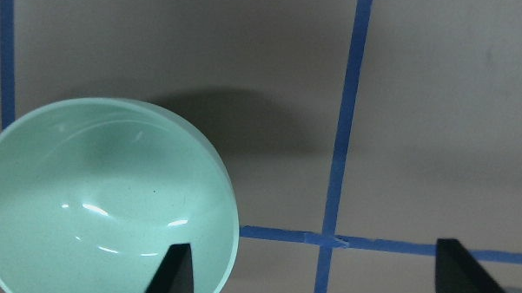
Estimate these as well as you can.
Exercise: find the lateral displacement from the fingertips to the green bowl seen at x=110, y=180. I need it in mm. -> 130mm to the left
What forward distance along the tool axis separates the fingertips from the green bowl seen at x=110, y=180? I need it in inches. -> 4.6in
